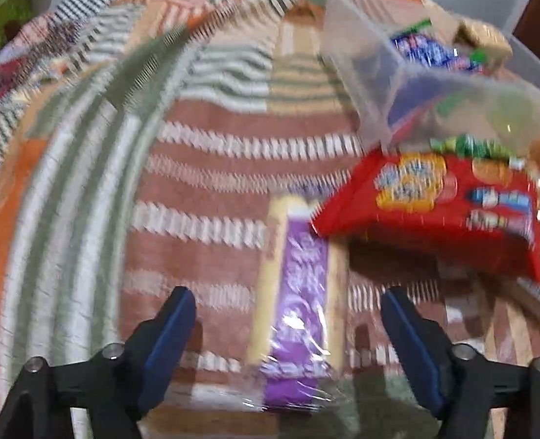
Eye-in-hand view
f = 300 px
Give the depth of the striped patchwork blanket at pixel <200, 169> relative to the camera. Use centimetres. Approximately 19.3 centimetres
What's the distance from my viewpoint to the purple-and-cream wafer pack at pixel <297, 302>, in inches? Approximately 5.2 inches
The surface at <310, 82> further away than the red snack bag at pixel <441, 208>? Yes
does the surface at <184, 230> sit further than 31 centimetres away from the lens No
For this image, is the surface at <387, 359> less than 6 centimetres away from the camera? No
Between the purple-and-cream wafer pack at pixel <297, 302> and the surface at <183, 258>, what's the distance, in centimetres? Approximately 6.8 centimetres
